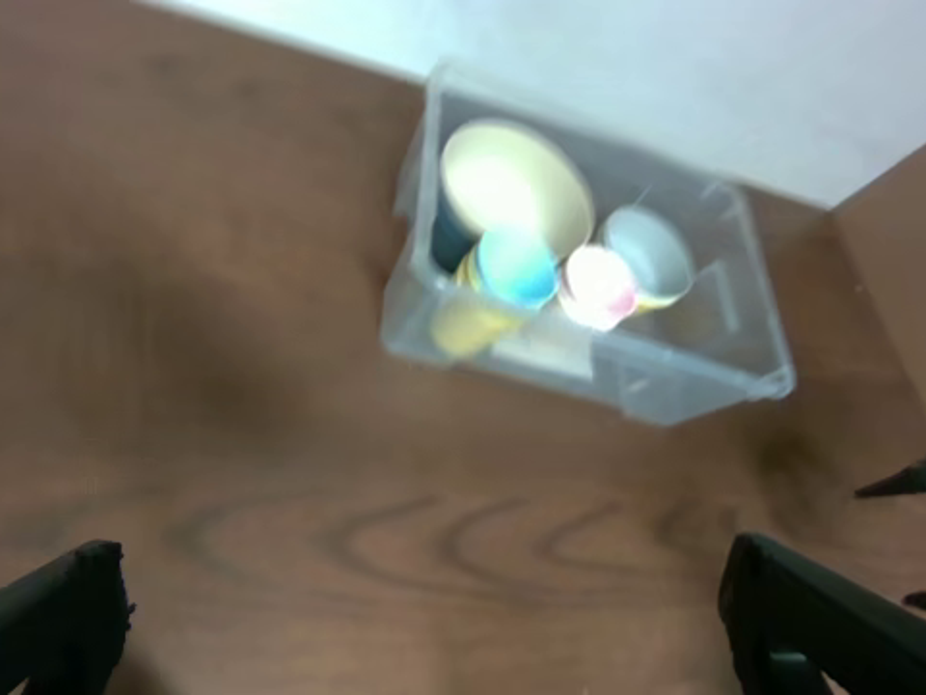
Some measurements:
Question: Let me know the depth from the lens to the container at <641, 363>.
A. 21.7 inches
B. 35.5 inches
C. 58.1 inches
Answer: A. 21.7 inches

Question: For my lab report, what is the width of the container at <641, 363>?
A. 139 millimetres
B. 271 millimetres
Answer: B. 271 millimetres

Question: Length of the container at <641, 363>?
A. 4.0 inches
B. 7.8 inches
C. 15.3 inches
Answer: C. 15.3 inches

